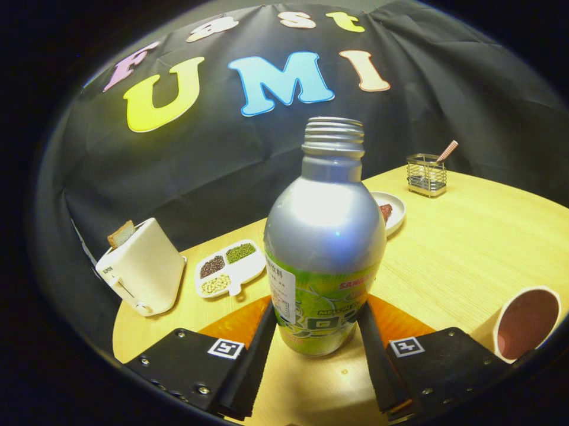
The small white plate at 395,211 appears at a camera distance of 36.2 cm.
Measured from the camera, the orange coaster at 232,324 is 9.8 cm away.
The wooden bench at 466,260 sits 18.9 cm from the camera.
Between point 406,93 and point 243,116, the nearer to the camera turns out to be point 243,116.
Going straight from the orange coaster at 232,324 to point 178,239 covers 56.0 cm.
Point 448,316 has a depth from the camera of 13.0 cm.
